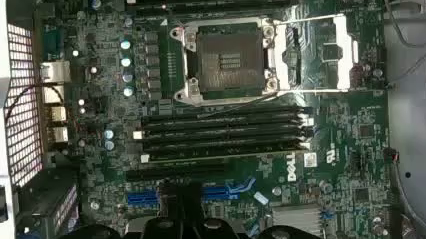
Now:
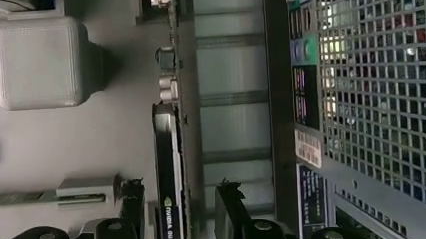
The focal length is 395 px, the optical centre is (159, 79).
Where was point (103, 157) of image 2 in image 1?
out of view
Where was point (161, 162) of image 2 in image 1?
out of view
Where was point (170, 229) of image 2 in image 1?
out of view
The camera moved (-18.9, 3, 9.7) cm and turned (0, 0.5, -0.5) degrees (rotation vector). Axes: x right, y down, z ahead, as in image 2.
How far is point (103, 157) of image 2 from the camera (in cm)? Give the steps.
In image 1: out of view, so can't triangulate
Estimated depth ≈ 26.5 cm
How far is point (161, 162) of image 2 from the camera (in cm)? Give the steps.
In image 1: out of view, so can't triangulate
Estimated depth ≈ 19.3 cm
